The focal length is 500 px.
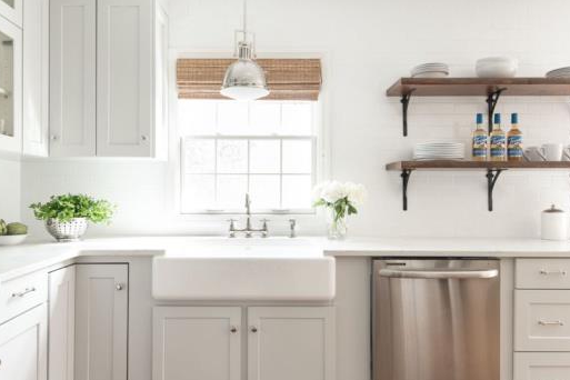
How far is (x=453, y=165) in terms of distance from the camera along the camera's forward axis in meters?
2.81

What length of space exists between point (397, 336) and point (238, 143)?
1.54 meters

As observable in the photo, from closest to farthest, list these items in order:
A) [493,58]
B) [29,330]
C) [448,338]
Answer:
[29,330], [448,338], [493,58]

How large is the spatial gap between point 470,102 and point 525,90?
12.2 inches

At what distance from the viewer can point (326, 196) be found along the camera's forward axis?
2860 millimetres

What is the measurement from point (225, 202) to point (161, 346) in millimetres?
1070

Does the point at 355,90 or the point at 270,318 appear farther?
the point at 355,90

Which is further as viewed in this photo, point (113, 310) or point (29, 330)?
point (113, 310)

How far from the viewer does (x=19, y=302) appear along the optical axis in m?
1.85

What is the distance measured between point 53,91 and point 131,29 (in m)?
0.55

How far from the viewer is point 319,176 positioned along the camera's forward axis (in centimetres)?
313

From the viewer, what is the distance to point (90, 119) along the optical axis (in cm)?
274

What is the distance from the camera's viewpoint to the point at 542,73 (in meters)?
3.16

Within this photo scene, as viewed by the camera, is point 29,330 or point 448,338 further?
point 448,338

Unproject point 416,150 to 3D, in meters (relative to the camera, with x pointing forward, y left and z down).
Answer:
(2.98, -0.78, -0.24)

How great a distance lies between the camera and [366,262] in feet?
8.11

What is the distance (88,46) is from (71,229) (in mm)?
1014

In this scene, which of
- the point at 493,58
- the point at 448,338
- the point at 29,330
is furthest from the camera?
the point at 493,58

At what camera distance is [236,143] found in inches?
126

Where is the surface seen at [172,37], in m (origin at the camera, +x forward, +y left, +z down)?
(3.13, 0.70, -0.96)

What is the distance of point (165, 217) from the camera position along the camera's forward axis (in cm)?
311

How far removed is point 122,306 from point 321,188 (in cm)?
127

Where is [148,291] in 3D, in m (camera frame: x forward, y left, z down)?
(2.43, 0.67, 0.50)
